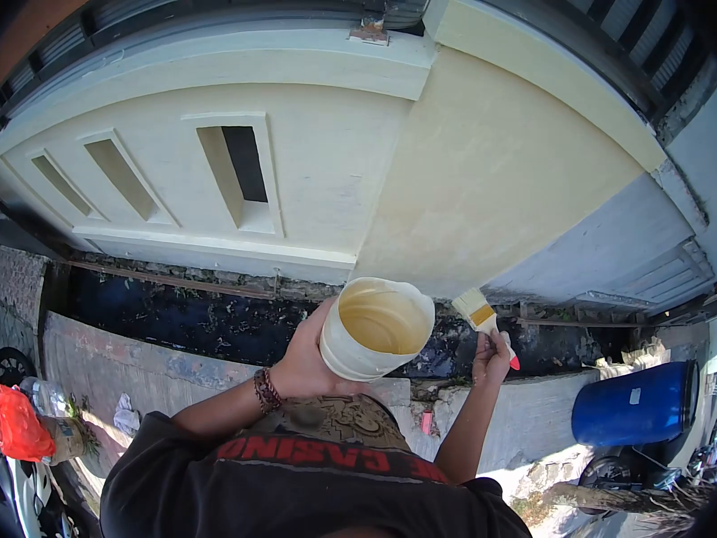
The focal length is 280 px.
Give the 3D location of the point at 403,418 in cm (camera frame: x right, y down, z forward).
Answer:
(23.3, 75.4, 123.5)

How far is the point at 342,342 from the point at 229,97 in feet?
1.610

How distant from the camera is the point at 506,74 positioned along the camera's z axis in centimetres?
31.5

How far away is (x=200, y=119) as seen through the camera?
1.505ft

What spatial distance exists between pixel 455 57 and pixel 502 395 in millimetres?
1626

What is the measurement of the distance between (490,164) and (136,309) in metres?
2.029

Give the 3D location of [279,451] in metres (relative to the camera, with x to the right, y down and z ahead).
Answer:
(-0.068, 0.161, 0.197)

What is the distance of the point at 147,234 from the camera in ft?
3.173

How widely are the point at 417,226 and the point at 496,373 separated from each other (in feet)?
1.728

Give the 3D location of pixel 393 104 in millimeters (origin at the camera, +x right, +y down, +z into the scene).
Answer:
(65, -301, 437)

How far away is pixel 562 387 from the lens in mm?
1333

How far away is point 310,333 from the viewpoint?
284mm

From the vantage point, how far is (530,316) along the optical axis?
163.5 cm

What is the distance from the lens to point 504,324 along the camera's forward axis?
71.85 inches

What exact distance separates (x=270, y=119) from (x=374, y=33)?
27.7cm

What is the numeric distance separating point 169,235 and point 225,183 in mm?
460

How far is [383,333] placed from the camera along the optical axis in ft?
1.054

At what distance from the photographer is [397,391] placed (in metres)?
1.295
